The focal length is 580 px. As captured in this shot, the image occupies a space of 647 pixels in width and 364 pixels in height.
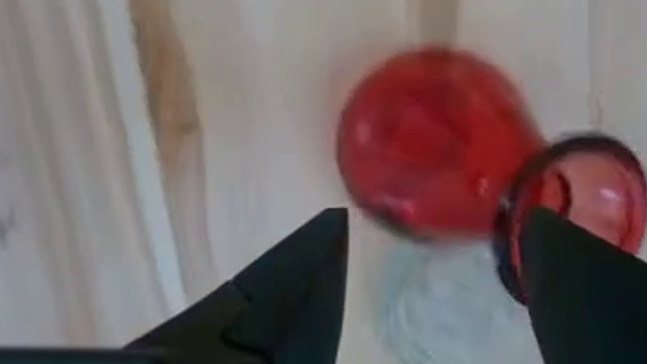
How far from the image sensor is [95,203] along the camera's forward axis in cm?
20.3

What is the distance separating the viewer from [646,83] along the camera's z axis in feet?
0.806

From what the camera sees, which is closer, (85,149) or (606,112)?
(85,149)

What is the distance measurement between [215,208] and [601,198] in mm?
132

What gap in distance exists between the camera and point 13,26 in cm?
18.3

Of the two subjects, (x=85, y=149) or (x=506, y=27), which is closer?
(x=85, y=149)

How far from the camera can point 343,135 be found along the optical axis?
203 mm

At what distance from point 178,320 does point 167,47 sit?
0.476 ft

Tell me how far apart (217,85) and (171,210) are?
0.047m

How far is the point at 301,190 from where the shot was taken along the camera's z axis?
0.721 ft

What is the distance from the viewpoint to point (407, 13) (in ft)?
0.690

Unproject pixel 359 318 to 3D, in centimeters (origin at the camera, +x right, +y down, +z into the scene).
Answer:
(1.5, 5.5, 24.1)

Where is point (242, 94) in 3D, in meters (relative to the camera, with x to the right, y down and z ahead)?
(-0.027, -0.031, 0.205)

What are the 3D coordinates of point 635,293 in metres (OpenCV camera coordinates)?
(0.039, 0.014, 0.069)

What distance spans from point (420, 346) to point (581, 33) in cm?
15.1

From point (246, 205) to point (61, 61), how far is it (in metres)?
0.076

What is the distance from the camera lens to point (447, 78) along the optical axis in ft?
0.652

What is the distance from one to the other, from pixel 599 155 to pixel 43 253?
0.574ft

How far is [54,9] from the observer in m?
0.184

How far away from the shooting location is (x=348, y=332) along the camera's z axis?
0.793ft

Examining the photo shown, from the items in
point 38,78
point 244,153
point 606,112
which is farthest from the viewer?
point 606,112

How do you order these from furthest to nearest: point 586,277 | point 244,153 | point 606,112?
point 606,112 > point 244,153 > point 586,277

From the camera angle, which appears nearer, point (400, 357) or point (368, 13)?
point (368, 13)
